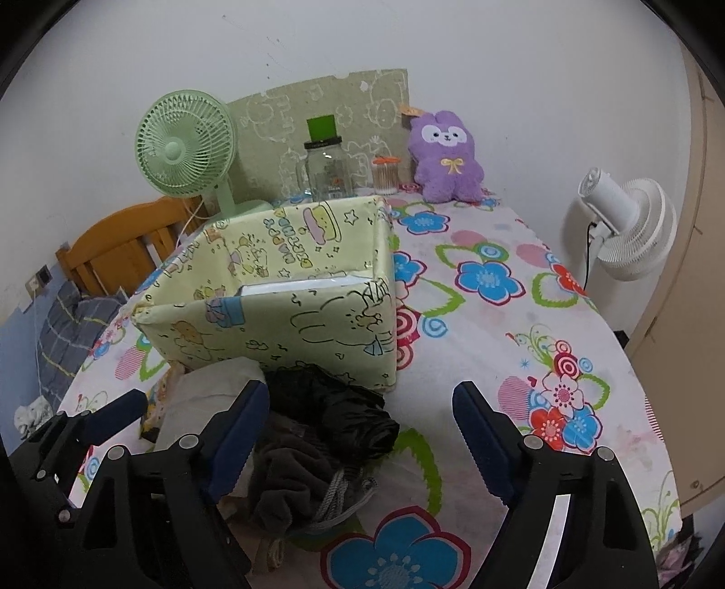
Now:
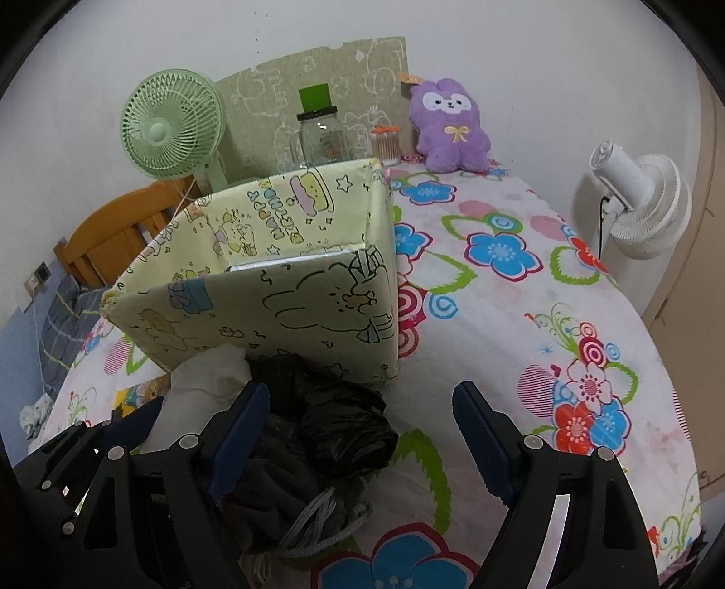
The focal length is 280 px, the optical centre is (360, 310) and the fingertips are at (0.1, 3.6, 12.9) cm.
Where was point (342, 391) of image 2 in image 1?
[351, 393]
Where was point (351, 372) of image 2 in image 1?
[357, 380]
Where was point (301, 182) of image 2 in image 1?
[313, 213]
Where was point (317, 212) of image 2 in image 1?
[326, 241]
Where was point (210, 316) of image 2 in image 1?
[240, 330]
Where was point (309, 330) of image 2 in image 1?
[326, 344]
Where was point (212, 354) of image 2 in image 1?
[230, 363]
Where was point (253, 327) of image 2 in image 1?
[277, 341]
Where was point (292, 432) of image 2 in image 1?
[303, 431]
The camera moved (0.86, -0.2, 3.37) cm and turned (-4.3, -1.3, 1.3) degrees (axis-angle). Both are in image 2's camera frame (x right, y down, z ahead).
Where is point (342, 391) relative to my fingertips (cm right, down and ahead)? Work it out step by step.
Match in image 1: (351, 393)
Lens distortion: small
With the camera's turn undone = (351, 393) rotated by (4.3, 1.3, -1.3) degrees = (359, 371)
Shift in y = 371 - 391 = -20 px
Pixels from centre = 371 - 310 = 61 px
Depth = (focal length × move down - pixels from centre × move ahead) / shift = (280 × (-0.2) - 61 × 3.37) / (-20) = (-56 - 205.57) / (-20) = -261.57 / (-20) = 13.1 cm
Right of the camera = (x - centre x) × depth / focal length = (342 - 360) × 13.1 / 280 = -0.8 cm
Down from the camera = (y - centre y) × depth / focal length = (391 - 310) × 13.1 / 280 = 3.8 cm
Offset = (right, down, depth) - fingertips = (-0.8, 3.8, 13.1) - (0.1, 3.6, 12.9) = (-0.9, 0.2, 0.2) cm
Between the fingers? yes
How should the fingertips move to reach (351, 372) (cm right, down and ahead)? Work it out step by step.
Match in image 1: (357, 380)
Lens distortion: small
With the camera's turn undone = (357, 380) rotated by (4.3, 1.3, -1.3) degrees = (365, 358)
Shift in x = 365 - 351 = 14 px
Pixels from centre = 365 - 360 = 5 px
Depth = (focal length × move right - pixels from centre × move ahead) / shift = (280 × 0.86 - 5 × 3.37) / 14 = (240.8 - 16.85) / 14 = 223.95 / 14 = 16.0 cm
Right of the camera = (x - centre x) × depth / focal length = (351 - 360) × 16.0 / 280 = -0.5 cm
Down from the camera = (y - centre y) × depth / focal length = (372 - 310) × 16.0 / 280 = 3.5 cm
Offset = (right, down, depth) - fingertips = (-0.5, 3.5, 16.0) - (0.1, 3.6, 12.9) = (-0.6, -0.1, 3.1) cm
Between the fingers? no
